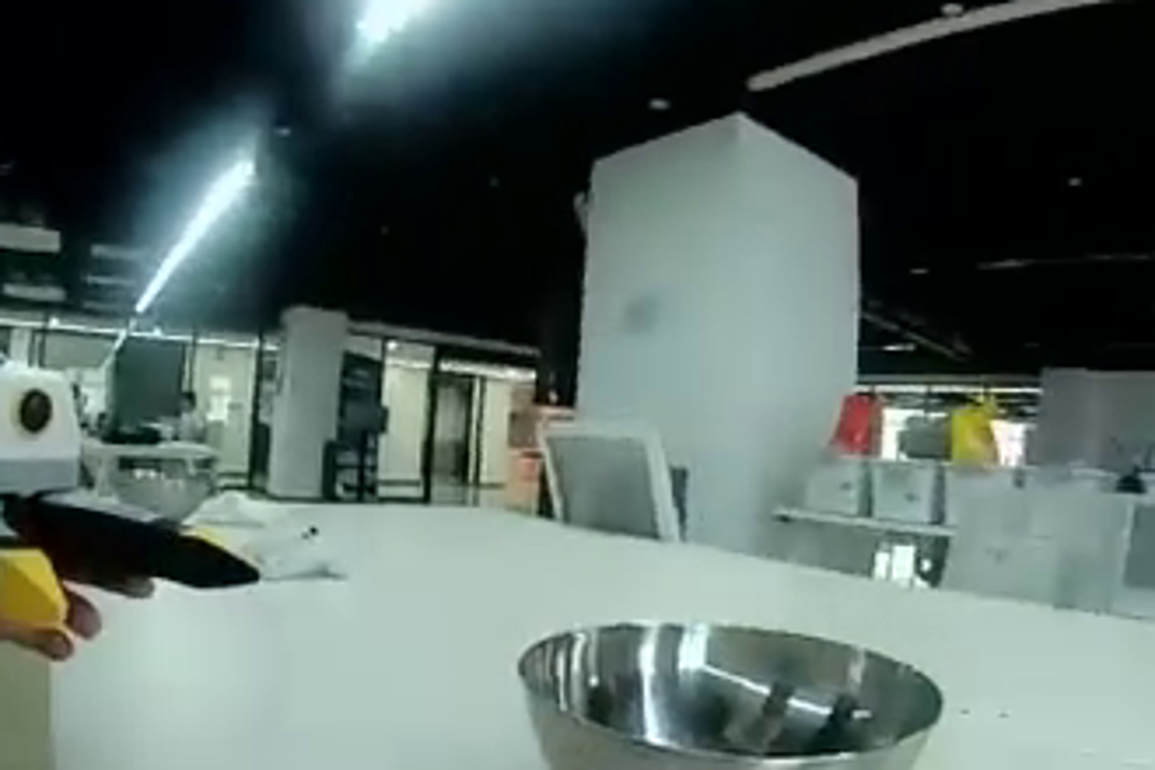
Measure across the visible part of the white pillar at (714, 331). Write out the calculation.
Real span ≈ 147.9 cm
Edge pixels: (582, 325), (854, 338)
Apparent span = √((854 - 582)² + (338 - 325)²) = 272 px
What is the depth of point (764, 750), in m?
0.345
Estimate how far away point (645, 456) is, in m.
1.592
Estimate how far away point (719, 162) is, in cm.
328.6
